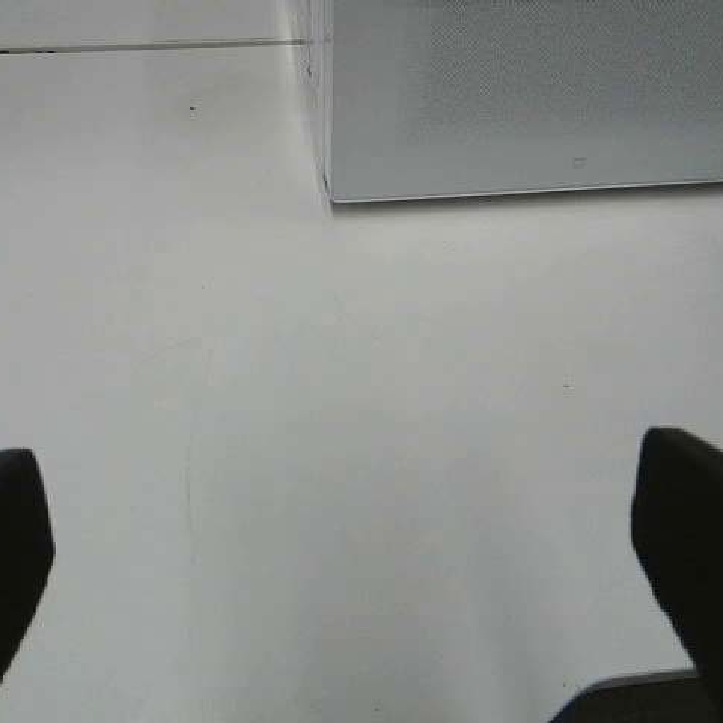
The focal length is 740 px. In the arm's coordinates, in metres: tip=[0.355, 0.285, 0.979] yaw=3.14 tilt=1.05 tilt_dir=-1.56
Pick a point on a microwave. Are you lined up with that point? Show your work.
Microwave: pixel (442, 98)
Going straight down, the gripper lands: below the picture
Offset right in the picture ≈ 0.066 m
Offset up in the picture ≈ 0.379 m
Picture right, in the arm's axes = (cos(yaw), sin(yaw)) = (cos(3.14), sin(3.14)) = (-1.000, 0.002)
Picture up, in the arm's axes = (-sin(yaw), cos(yaw)) = (-0.002, -1.000)
Move = offset right × picture right + offset up × picture up = 0.066 × (-1.000, 0.002) + 0.379 × (-0.002, -1.000) = (-0.067, -0.379) m
Goal = tip + move = (0.355, 0.285) + (-0.067, -0.379) = (0.288, -0.094) m
Distance to move = √((-0.067)² + (-0.379)²) = 0.385 m
Lined up (within 0.02 m)? 0.385 ≥ 0.02, so no
